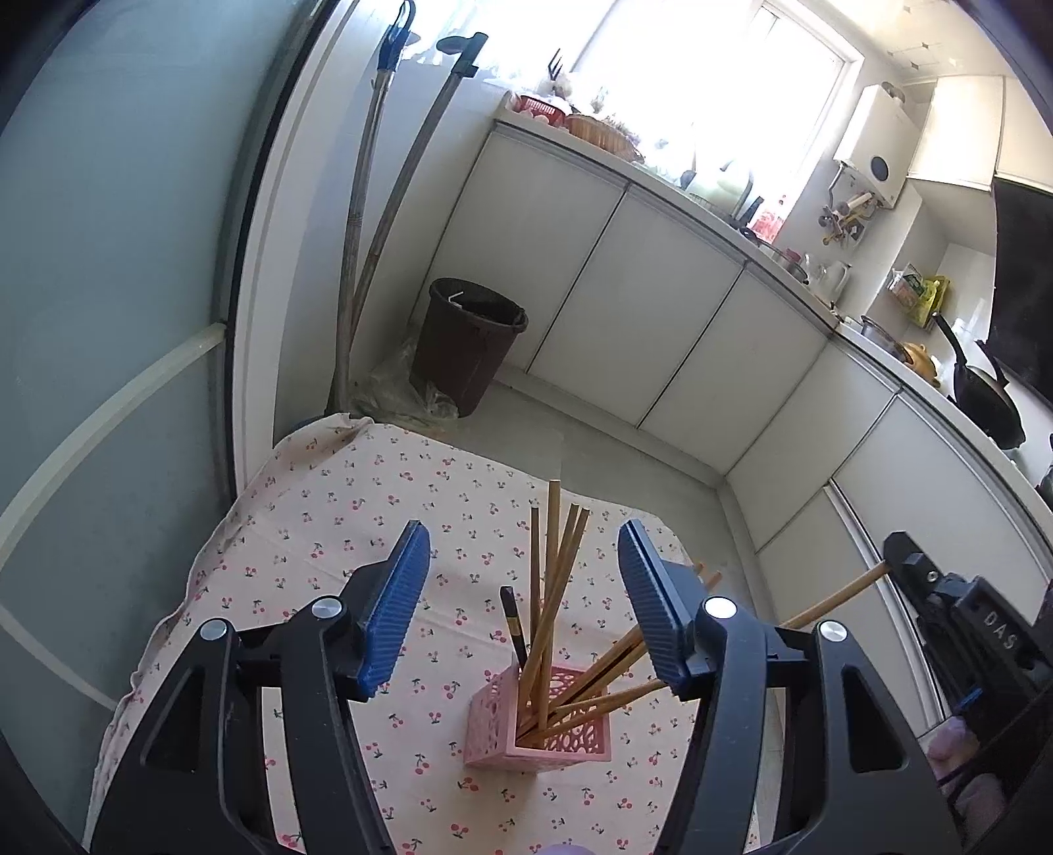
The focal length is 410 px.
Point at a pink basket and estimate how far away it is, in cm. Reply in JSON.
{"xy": [491, 746], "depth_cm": 21.3}
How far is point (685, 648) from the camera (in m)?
0.069
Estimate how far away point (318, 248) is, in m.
0.476
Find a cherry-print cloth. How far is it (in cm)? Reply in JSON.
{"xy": [327, 509], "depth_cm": 38.2}
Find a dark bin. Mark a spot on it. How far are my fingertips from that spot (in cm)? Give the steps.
Where the fingertips would meet: at (526, 535), depth ≈ 13.1 cm
Dark bin: at (473, 325), depth ≈ 87.5 cm
Forward = object depth - fingertip depth = 87.5 - 13.1 = 74.4 cm
Right of the fingertips ≈ -11.8 cm
Down from the fingertips ≈ -26.6 cm
Distance = √(forward² + right² + down²) = √(74.4² + (-11.8)² + (-26.6)²) = 79.9 cm
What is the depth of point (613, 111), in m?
1.229
